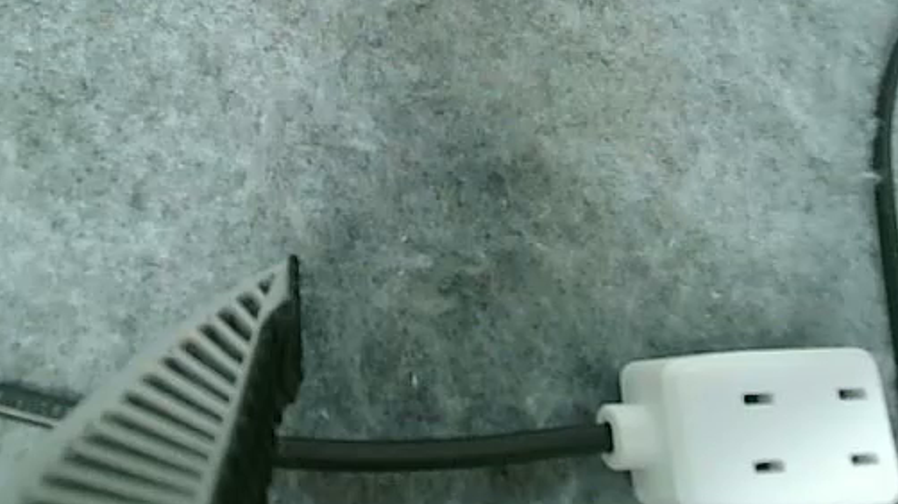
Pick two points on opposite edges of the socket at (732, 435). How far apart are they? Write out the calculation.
Physical size ≈ 5.6 cm
Opposite edges: (615, 446), (889, 422)
Size in pixels = √((889 - 615)² + (446 - 422)²) = 275 px
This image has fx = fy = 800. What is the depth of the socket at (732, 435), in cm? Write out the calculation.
Distance = focal length × physical size / size in pixels = 800 × 5.6 / 275 = 16.3 cm
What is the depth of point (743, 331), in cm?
17.8
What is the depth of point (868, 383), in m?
0.16
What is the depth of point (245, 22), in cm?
17.1
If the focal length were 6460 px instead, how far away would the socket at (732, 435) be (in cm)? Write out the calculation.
Distance = focal length × physical size / size in pixels = 6460 × 5.6 / 275 = 131.5 cm
